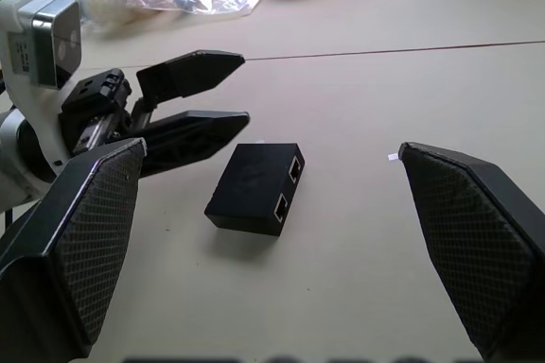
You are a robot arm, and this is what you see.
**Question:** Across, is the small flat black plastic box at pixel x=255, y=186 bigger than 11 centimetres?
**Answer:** no

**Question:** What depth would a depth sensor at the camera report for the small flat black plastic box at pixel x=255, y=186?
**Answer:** 22.1 centimetres

